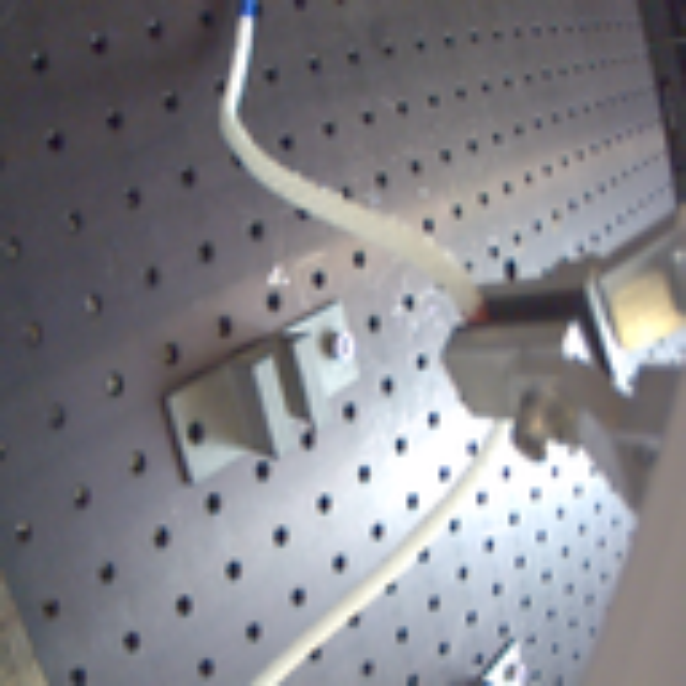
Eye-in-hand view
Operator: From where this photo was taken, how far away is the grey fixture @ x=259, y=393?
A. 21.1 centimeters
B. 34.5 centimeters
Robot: A
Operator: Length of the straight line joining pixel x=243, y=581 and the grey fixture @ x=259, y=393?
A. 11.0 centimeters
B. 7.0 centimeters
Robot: B
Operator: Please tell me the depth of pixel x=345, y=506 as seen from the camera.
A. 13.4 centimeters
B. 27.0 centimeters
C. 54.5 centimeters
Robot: B
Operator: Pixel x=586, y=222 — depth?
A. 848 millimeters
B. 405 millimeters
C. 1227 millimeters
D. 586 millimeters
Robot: B
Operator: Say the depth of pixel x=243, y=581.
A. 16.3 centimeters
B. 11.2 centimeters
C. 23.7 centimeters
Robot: C
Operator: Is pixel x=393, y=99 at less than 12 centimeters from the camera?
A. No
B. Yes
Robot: A
